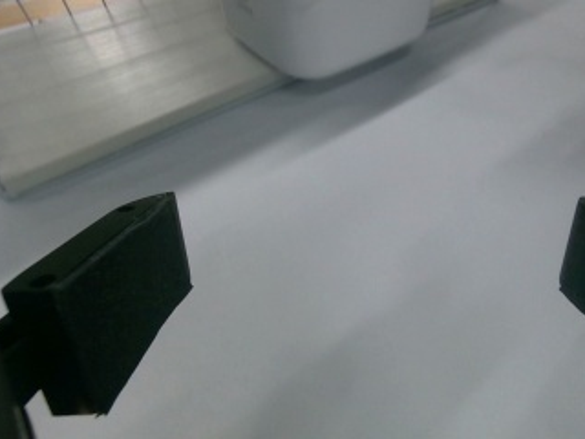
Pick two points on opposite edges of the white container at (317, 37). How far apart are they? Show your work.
Physical span ≈ 11.2 cm
Opposite edges: (240, 39), (414, 39)
Span in pixels = 414 − 240 = 174 px
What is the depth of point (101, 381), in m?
0.065
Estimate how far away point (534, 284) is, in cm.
17.4
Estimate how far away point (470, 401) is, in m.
0.143
